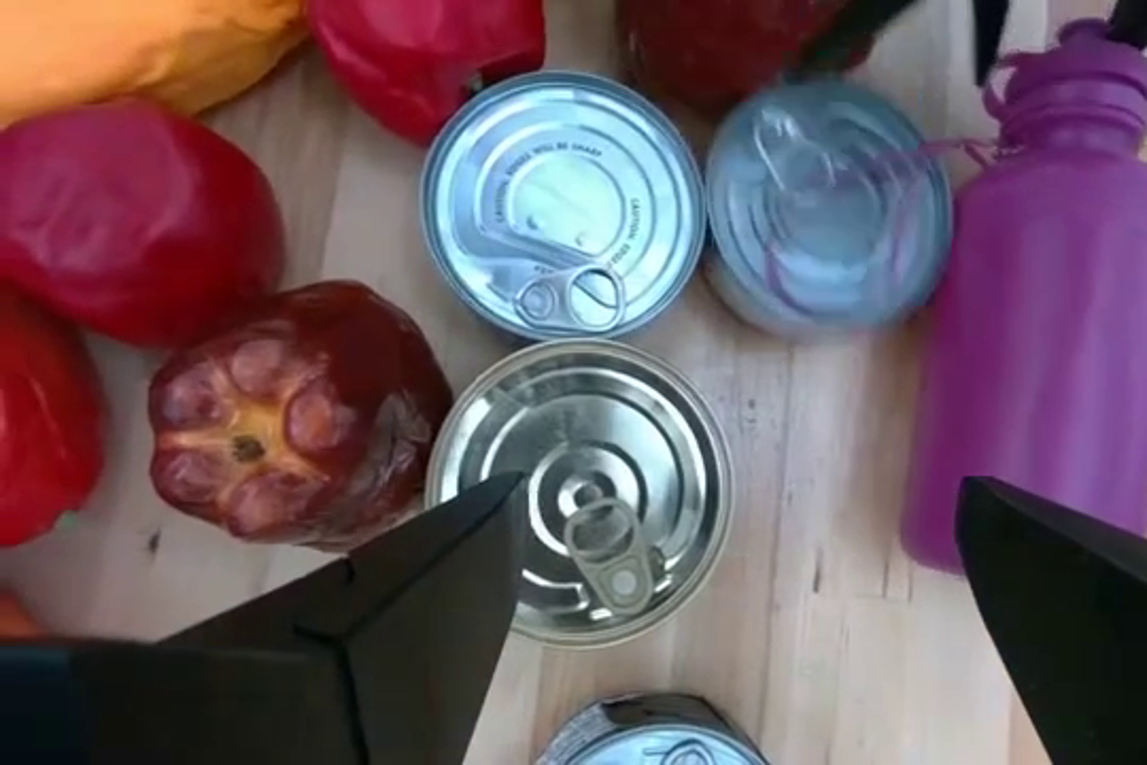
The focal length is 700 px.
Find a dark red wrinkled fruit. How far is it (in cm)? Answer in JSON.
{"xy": [287, 415], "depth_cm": 14.6}
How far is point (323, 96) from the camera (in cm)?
23.1
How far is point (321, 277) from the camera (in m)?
0.23
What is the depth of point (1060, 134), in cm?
21.8
